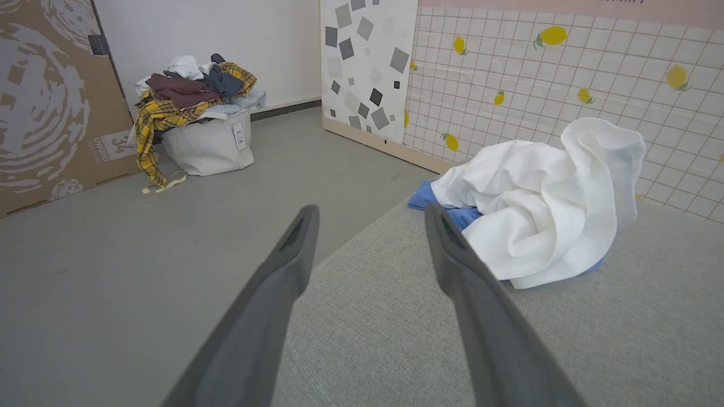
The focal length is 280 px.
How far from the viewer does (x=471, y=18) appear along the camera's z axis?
89.6 cm

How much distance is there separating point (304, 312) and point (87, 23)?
117.9cm

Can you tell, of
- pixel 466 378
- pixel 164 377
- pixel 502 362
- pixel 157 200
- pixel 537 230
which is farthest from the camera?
pixel 157 200

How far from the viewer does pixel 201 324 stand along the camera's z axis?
620 millimetres

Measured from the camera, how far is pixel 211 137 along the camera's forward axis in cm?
106.4

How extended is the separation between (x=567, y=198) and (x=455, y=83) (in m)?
0.877

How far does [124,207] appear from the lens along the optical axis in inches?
38.52

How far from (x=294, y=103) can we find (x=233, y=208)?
3.662ft

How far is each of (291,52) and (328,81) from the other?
0.493m

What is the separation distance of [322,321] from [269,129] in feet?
5.176

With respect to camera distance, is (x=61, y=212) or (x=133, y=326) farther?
(x=61, y=212)

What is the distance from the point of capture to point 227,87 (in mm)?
1027

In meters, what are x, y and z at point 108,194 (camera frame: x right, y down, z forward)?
(-0.969, 0.005, 1.038)

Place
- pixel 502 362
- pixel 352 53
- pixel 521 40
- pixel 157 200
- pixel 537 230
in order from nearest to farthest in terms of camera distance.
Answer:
pixel 502 362 → pixel 537 230 → pixel 521 40 → pixel 157 200 → pixel 352 53

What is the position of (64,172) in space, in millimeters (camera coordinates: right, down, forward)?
(-1086, -78, 968)

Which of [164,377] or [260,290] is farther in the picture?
[164,377]

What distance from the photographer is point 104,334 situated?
0.583 meters

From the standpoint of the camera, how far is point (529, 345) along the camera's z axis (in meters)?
0.060

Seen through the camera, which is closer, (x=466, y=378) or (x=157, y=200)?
(x=466, y=378)

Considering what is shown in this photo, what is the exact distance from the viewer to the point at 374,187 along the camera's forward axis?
1.124 meters

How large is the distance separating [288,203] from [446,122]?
27.12 inches

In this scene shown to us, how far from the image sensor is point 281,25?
1586 millimetres

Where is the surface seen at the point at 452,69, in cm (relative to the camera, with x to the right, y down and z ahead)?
(33.4, -45.2, 100.1)
